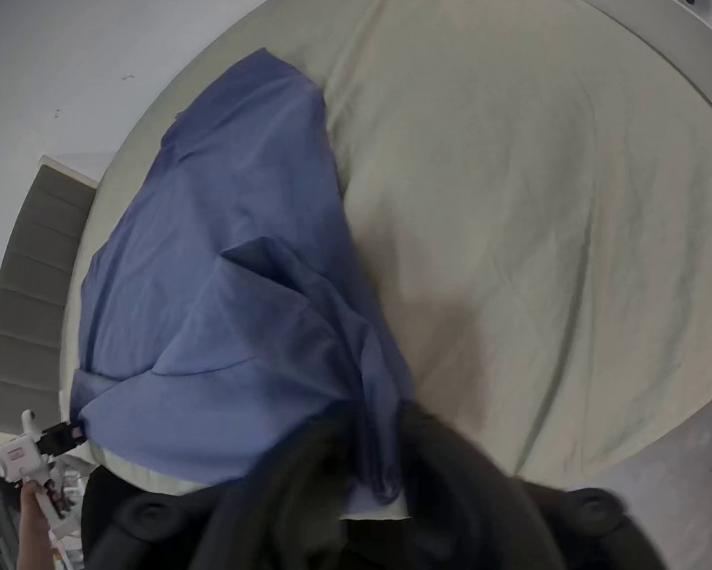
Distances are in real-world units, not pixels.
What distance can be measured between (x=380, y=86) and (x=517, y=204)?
0.140m

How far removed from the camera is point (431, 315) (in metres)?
0.122

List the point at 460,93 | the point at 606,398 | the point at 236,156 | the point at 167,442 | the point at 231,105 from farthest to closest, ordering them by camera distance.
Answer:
the point at 231,105, the point at 236,156, the point at 167,442, the point at 460,93, the point at 606,398

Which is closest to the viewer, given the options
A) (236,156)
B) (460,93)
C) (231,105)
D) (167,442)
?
(460,93)

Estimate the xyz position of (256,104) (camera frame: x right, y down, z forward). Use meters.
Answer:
(-0.096, -0.170, 0.218)

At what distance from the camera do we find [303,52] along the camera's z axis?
24.9 cm

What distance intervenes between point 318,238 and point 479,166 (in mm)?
96

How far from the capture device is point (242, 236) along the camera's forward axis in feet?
0.593

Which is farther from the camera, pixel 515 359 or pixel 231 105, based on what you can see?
pixel 231 105

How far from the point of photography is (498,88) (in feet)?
0.440

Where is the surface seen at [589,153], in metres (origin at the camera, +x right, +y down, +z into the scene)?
(0.123, -0.071, 0.103)

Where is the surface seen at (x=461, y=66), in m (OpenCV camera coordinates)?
(0.074, -0.158, 0.150)

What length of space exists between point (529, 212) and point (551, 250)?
22 mm

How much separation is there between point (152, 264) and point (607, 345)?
343mm

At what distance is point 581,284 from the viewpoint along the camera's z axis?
3.76 inches

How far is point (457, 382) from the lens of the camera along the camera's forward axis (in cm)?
11.0

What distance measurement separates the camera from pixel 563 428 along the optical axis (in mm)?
85

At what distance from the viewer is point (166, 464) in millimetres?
162

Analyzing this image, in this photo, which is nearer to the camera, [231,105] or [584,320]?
[584,320]

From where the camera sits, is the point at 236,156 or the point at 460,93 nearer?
the point at 460,93

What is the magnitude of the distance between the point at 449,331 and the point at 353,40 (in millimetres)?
288

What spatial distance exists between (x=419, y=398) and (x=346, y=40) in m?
0.326

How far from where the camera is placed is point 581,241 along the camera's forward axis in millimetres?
99
